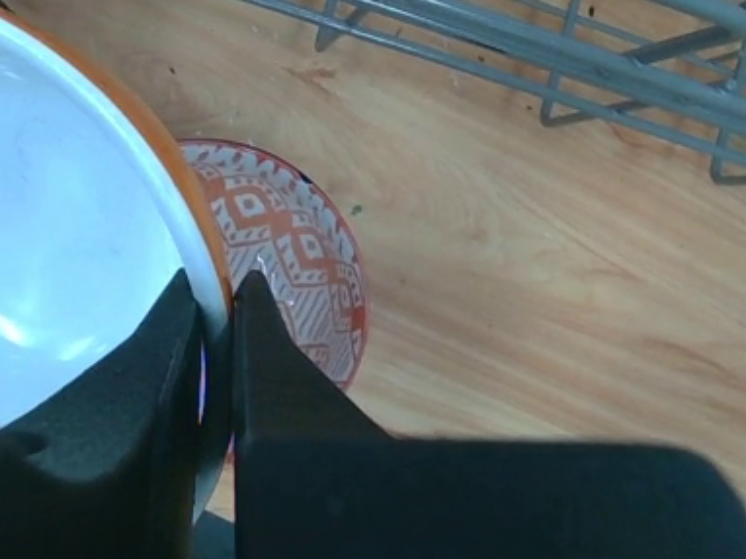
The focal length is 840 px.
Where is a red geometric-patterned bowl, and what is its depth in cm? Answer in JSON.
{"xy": [290, 237], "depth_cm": 29.6}
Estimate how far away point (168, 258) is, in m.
0.16
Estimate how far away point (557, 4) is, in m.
0.42
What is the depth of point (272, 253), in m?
0.30
